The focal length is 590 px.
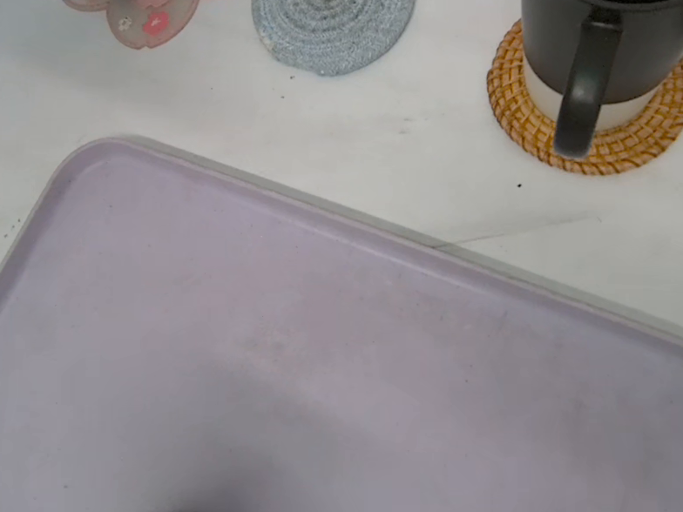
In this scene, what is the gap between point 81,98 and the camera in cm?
38.9

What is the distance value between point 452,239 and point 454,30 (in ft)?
0.410

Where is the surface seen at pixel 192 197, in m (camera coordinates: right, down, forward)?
(-0.085, -0.033, 0.344)

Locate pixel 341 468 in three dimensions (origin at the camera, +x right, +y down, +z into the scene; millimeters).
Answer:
(1, 93, 281)

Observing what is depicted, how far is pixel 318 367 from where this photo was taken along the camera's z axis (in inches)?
11.72

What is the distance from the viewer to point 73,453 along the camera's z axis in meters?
0.311

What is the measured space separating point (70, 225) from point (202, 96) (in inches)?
4.21

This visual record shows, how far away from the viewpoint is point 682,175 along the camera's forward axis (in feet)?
0.953

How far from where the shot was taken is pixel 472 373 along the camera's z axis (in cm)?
28.1

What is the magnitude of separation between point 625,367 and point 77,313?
0.943 feet

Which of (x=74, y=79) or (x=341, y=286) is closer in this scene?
(x=341, y=286)

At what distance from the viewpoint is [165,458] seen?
300 mm

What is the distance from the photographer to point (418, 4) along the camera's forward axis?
1.174 feet

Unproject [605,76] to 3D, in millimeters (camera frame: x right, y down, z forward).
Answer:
(102, -65, 219)

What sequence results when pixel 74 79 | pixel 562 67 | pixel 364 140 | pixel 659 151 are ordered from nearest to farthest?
1. pixel 562 67
2. pixel 659 151
3. pixel 364 140
4. pixel 74 79

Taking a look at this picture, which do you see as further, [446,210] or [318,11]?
[318,11]

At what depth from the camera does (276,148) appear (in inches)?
13.68

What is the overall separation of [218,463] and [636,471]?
0.636 feet

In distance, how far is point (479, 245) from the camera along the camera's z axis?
0.302 m

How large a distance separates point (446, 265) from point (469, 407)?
0.216 feet

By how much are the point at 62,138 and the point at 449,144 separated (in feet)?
0.804

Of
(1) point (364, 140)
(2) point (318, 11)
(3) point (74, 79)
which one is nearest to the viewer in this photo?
(1) point (364, 140)
